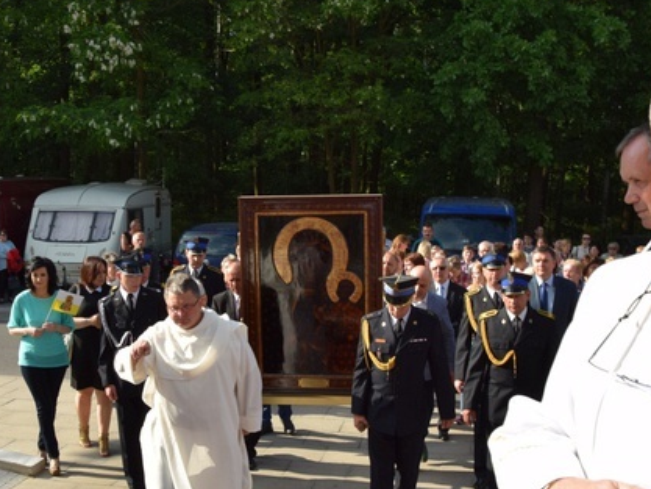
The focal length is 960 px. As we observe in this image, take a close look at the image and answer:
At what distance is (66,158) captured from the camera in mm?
28435

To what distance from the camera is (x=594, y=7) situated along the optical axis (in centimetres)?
2041

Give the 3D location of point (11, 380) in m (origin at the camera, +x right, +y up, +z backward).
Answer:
(-3.86, -1.67, -11.70)

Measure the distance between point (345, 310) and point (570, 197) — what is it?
1094 inches

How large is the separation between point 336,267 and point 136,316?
1.75 metres

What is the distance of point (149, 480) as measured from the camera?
5.96 meters

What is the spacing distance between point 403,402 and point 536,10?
1446 cm

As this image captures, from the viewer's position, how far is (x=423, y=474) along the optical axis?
836 centimetres

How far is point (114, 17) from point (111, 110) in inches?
84.0

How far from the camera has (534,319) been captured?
7477mm

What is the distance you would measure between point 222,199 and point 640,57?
13329 mm

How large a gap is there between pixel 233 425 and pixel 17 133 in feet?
65.0

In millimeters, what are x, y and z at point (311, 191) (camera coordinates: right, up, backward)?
(-407, 1513, -27518)

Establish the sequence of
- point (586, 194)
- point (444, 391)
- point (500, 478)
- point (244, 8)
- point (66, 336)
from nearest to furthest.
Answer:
point (500, 478) < point (444, 391) < point (66, 336) < point (244, 8) < point (586, 194)

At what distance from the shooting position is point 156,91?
2342 centimetres

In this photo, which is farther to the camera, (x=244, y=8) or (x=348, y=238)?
(x=244, y=8)

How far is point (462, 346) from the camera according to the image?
797 cm

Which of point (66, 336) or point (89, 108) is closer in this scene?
point (66, 336)

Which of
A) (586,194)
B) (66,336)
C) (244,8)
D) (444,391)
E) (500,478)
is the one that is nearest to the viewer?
(500,478)

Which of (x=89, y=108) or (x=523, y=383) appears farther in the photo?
(x=89, y=108)

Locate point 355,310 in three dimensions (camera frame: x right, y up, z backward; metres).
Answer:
(0.23, -0.52, -7.59)

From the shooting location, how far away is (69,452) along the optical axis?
28.7ft

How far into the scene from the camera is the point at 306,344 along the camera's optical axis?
768 cm
